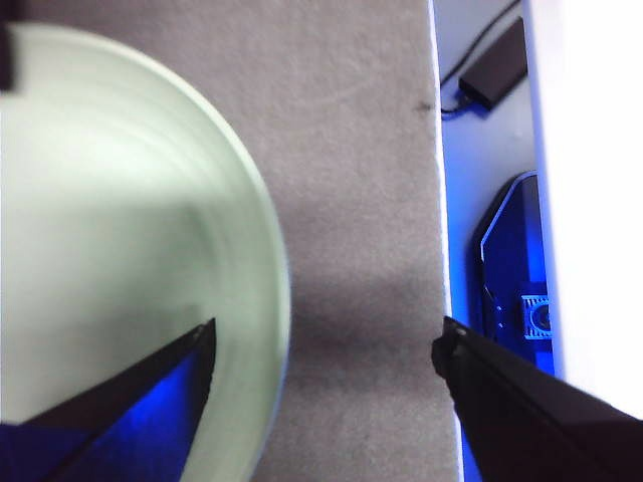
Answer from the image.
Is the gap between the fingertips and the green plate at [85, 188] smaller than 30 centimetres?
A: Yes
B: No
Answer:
A
